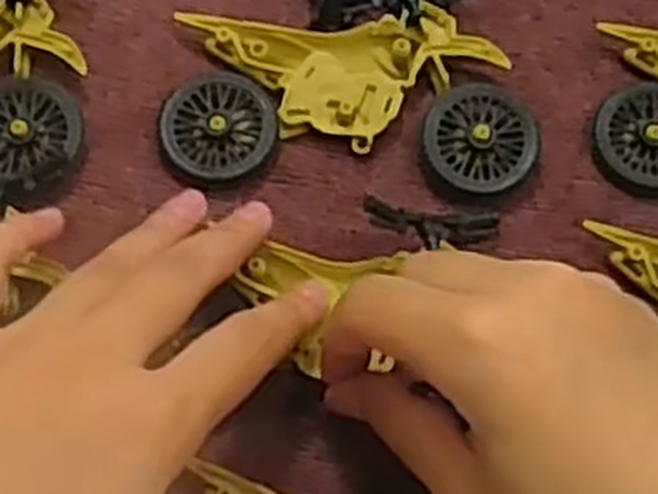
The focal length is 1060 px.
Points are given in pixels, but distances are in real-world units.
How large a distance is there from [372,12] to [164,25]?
7.0cm

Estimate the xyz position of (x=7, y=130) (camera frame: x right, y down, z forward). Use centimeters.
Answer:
(-10.0, -3.6, 32.7)

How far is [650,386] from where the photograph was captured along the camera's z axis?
0.240m

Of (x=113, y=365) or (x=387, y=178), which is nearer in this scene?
(x=113, y=365)

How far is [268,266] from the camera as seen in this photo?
0.320 metres

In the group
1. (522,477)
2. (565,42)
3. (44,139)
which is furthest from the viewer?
(565,42)

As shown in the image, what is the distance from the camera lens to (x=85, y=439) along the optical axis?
23.8 cm

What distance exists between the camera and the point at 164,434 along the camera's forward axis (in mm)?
246

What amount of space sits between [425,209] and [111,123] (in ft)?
0.344

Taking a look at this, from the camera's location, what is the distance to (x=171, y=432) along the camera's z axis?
0.813 feet

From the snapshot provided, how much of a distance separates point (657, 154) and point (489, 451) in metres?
0.145

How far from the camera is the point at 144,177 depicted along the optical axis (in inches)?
13.30

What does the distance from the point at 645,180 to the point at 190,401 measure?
0.555 ft

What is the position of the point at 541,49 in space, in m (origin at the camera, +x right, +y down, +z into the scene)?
(0.072, -0.068, 0.360)

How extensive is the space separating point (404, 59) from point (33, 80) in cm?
12.0

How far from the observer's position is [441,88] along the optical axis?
1.132 feet

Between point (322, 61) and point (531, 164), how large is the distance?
0.075 metres

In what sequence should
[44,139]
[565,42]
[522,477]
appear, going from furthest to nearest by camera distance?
1. [565,42]
2. [44,139]
3. [522,477]

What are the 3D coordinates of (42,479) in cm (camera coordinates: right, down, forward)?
(-6.2, 5.0, 23.2)

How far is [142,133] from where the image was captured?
34.2 cm

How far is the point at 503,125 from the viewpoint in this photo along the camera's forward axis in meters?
0.338

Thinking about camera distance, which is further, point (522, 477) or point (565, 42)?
point (565, 42)
